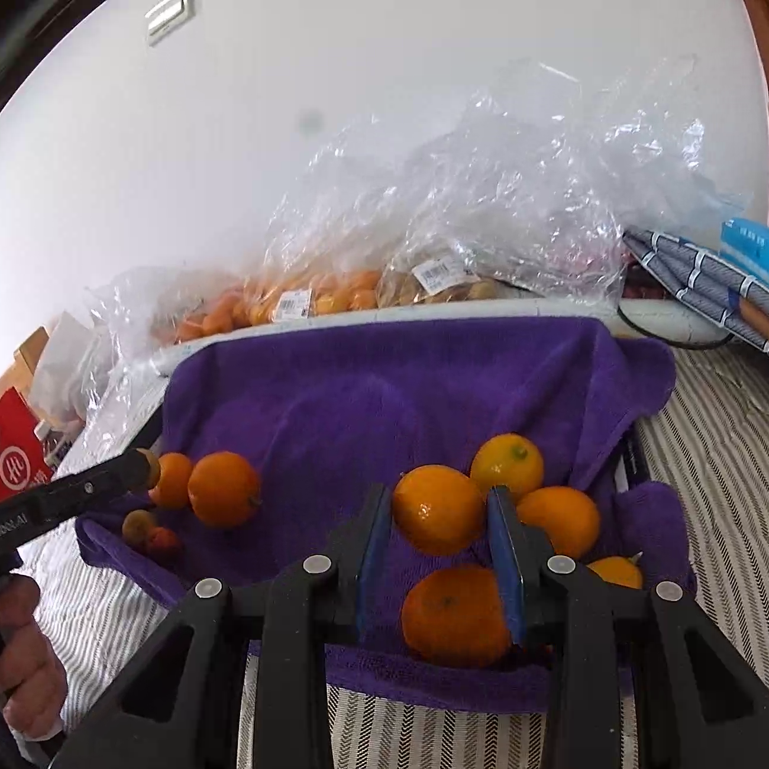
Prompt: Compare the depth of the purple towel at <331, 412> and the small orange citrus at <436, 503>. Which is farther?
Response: the purple towel

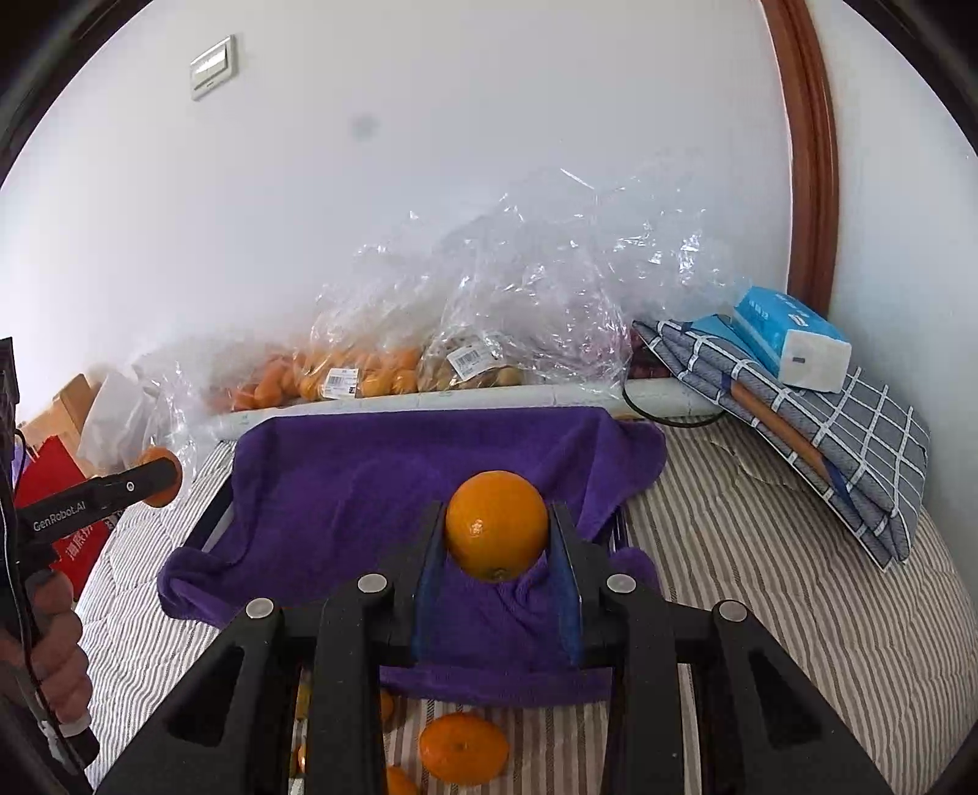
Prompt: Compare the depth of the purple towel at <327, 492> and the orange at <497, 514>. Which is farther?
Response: the purple towel

